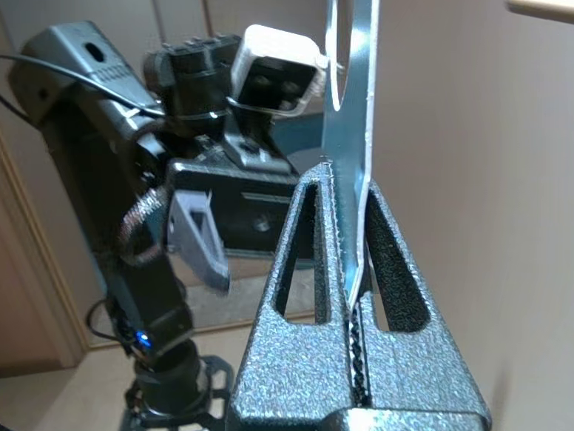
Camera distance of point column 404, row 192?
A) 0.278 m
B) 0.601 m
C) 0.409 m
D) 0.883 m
D) 0.883 m
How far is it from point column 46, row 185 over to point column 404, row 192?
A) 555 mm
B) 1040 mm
B) 1040 mm
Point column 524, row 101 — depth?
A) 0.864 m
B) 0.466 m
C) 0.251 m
B) 0.466 m
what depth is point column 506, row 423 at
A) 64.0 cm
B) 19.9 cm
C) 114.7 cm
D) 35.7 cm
A) 64.0 cm
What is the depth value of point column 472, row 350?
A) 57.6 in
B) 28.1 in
B) 28.1 in
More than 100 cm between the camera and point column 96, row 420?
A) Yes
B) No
A) Yes
